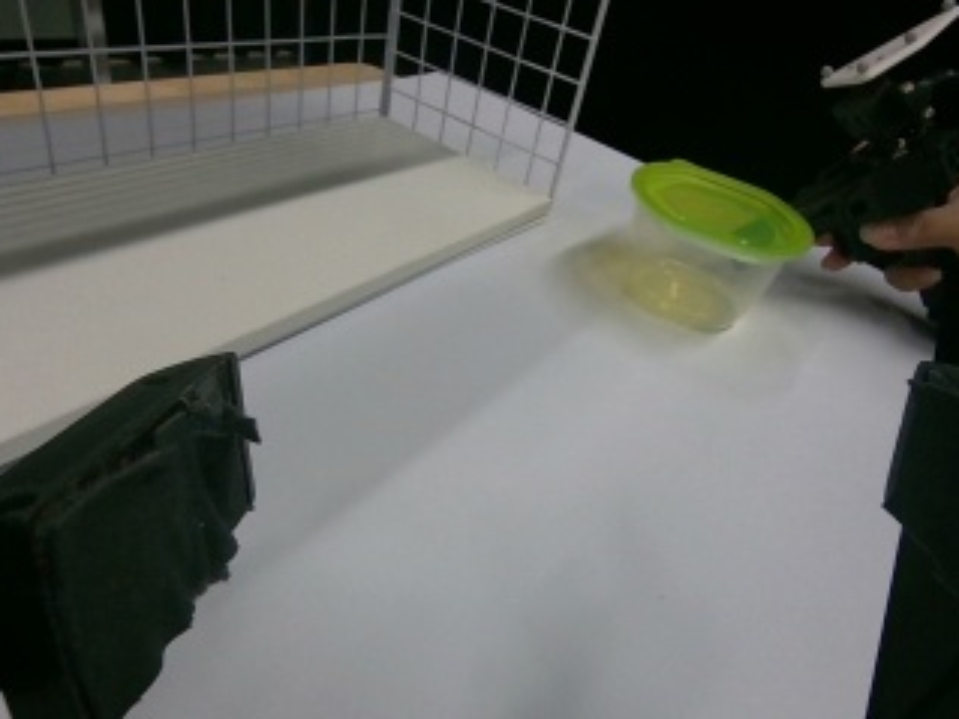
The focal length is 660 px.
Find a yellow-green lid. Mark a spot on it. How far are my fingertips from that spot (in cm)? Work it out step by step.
Where the fingertips would meet: pixel (566, 370), depth ≈ 11.2 cm
Yellow-green lid: pixel (716, 209), depth ≈ 39.7 cm
Forward = object depth - fingertip depth = 39.7 - 11.2 = 28.5 cm
Right of the fingertips ≈ 11.7 cm
Down from the fingertips ≈ -9.3 cm
Straight-line distance = √(forward² + right² + down²) = √(28.5² + 11.7² + (-9.3)²) = 32.2 cm
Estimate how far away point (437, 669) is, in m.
0.186
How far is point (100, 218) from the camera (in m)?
0.298
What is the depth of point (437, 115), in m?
0.555
